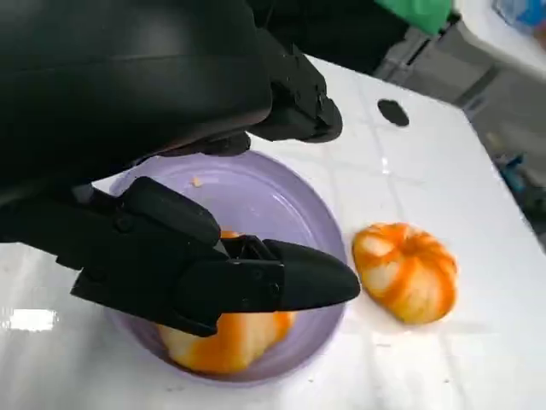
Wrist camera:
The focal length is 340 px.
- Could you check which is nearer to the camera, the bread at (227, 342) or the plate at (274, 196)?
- Should be the bread.
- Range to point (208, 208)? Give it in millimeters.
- 288 mm or so.
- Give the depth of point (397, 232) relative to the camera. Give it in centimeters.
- Approximately 34.2 cm.
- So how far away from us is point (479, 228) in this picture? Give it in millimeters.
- Estimated at 435 mm.
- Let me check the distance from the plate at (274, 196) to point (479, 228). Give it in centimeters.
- About 29.1 cm.
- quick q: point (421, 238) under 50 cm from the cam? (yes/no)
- Yes.
